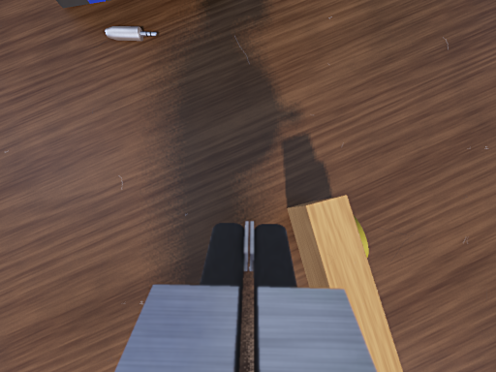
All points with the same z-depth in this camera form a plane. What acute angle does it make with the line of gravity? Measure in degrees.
83
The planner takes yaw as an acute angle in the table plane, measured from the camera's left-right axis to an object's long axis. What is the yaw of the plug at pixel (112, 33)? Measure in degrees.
2
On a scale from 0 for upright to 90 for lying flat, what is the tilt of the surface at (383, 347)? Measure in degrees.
90
